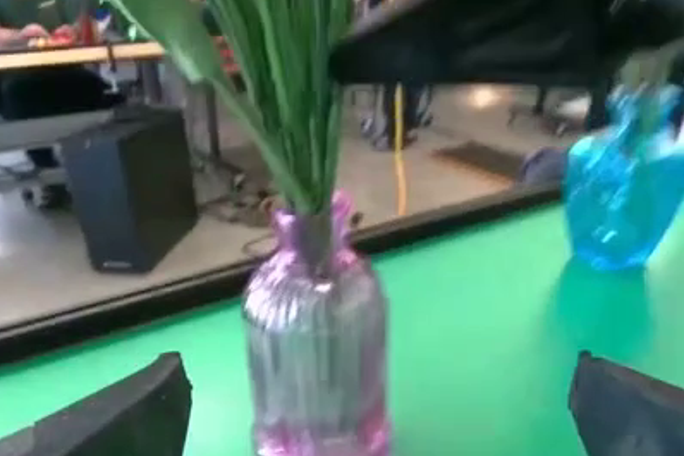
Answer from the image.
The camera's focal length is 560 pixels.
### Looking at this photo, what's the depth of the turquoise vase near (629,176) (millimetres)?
Maybe 379 mm.

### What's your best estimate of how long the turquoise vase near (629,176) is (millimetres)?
That's around 132 mm.

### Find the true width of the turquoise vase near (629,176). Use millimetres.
Approximately 87 mm.

